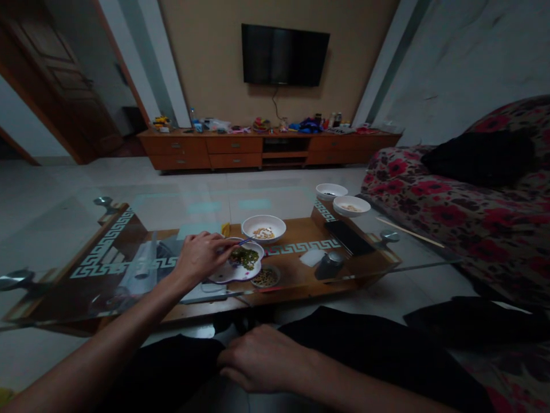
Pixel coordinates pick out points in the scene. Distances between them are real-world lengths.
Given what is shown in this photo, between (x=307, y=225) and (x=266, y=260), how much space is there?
0.36 m

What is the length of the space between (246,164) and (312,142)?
73.1 cm

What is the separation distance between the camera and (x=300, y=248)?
0.49 metres

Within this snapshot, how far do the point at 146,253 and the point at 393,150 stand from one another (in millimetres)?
1579

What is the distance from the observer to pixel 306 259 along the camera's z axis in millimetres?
802

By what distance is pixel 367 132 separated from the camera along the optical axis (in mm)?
2005

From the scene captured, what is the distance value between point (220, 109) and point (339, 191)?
181.5 cm

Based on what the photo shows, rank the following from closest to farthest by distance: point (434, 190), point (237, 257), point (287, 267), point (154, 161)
point (237, 257)
point (287, 267)
point (434, 190)
point (154, 161)

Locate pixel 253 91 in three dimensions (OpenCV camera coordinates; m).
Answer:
(-0.210, -1.491, 1.741)

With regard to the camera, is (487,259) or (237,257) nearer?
(237,257)

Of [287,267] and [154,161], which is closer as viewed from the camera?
[287,267]

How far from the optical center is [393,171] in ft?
3.75

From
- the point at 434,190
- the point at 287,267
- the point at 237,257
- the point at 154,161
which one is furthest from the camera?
the point at 154,161

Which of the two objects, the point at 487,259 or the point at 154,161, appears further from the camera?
the point at 154,161

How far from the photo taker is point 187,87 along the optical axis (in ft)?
5.31

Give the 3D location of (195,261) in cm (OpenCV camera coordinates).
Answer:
(-14.3, 13.1, 31.6)

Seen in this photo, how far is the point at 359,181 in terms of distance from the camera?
7.828 ft

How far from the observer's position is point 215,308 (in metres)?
0.61

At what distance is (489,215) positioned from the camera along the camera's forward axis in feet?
2.61

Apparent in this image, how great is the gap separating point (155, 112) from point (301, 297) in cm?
220.9

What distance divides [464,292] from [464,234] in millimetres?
369

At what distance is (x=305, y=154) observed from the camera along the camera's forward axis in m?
1.92

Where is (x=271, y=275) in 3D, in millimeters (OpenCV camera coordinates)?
(-14, 368, 709)
